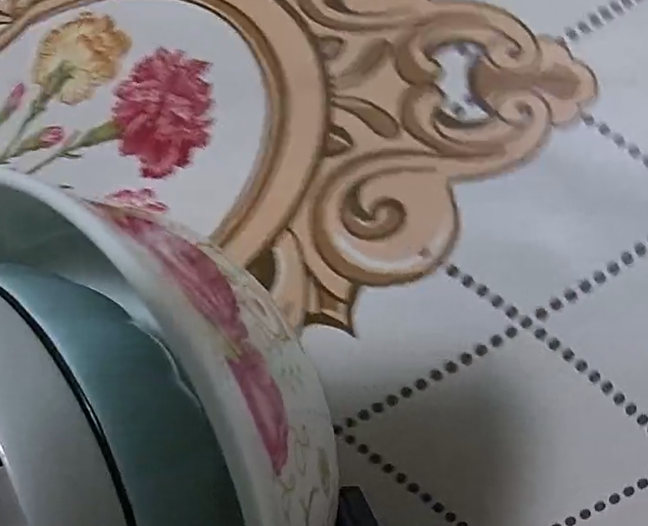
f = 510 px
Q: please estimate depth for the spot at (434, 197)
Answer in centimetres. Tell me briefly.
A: 12.7 cm.
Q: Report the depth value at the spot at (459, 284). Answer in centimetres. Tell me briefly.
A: Close to 12.5 cm.
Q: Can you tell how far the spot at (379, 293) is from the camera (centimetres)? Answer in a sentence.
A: The camera is 13.2 cm from the spot at (379, 293).
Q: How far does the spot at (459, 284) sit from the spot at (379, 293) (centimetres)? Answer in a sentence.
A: The distance is about 2.1 cm.
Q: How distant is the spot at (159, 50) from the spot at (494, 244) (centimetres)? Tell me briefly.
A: ~12.1 cm
